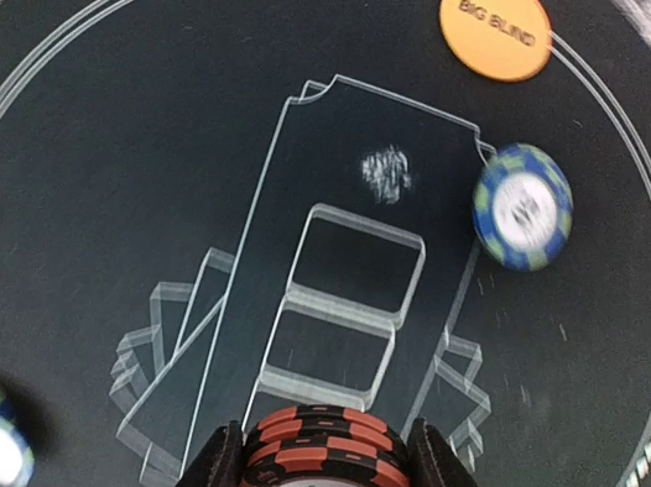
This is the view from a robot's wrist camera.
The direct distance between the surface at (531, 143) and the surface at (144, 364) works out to 18.1 centimeters.
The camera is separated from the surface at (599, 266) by 16.2 centimeters.
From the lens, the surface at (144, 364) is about 15.8 centimeters away.
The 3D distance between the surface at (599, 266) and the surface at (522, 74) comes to 9.0 centimeters.
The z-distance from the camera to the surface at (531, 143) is 15.5 centimeters.
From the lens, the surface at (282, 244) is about 15.5 centimeters away.
